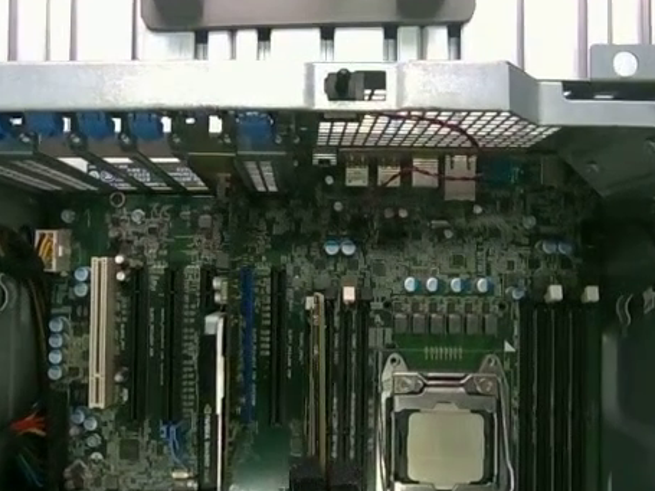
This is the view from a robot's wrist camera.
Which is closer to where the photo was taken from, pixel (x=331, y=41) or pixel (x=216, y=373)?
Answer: pixel (x=216, y=373)
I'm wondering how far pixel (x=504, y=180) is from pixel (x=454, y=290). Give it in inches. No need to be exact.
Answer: around 3 inches
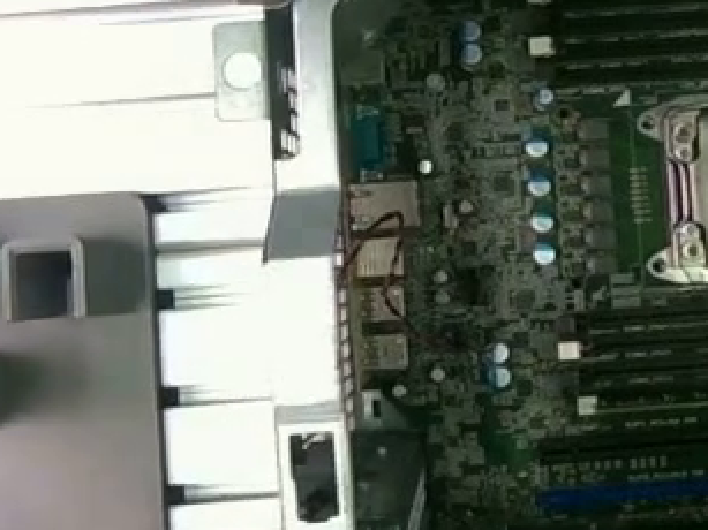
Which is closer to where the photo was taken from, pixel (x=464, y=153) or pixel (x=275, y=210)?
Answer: pixel (x=275, y=210)
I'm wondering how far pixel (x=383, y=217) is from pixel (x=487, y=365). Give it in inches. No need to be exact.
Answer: around 3 inches
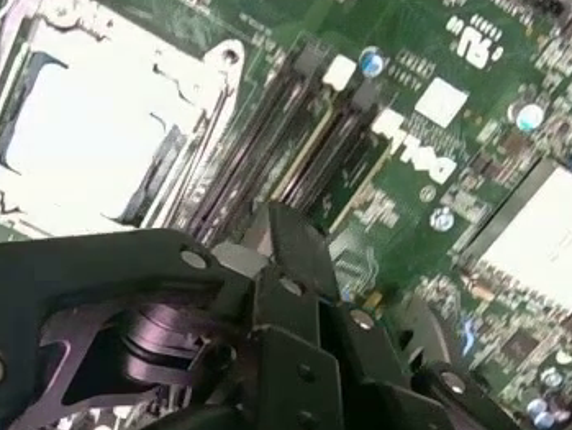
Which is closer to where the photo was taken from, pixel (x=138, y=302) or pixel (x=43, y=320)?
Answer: pixel (x=43, y=320)
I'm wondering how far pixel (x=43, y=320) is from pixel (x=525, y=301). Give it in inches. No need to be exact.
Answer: around 8 inches
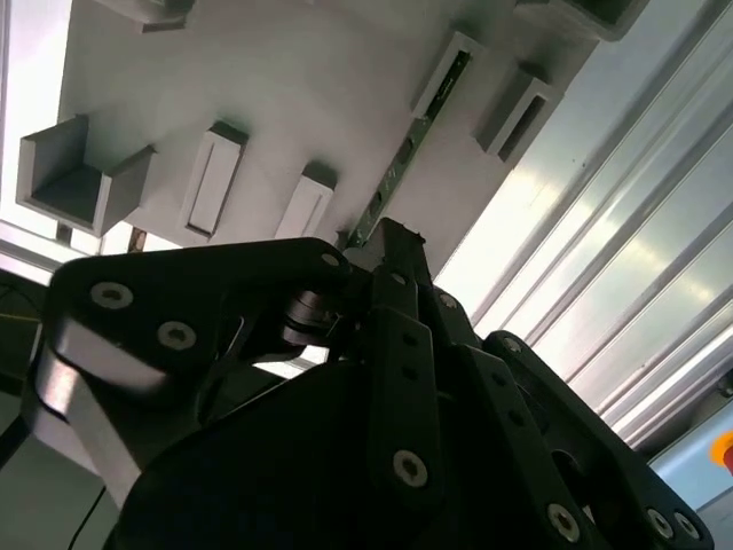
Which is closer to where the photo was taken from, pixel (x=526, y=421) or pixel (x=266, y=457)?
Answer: pixel (x=266, y=457)
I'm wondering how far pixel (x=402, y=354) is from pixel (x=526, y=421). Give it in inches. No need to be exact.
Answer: around 1 inch
